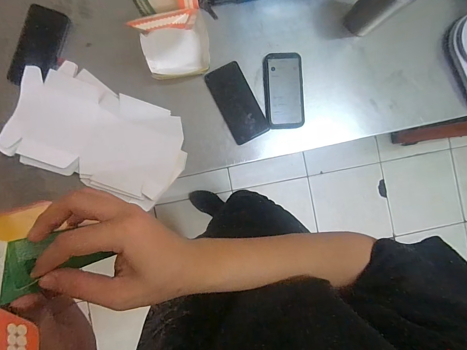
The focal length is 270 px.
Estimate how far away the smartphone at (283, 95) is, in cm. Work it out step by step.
Opposite edges: (281, 53), (286, 129)
Physical size across the line of sight ~ 16.6 cm
Size in the image = sqrt((286 - 281)**2 + (129 - 53)**2) = 76 px
Distance = focal length * physical size / size in the image = 270 * 16.6 / 76 = 59.0 cm
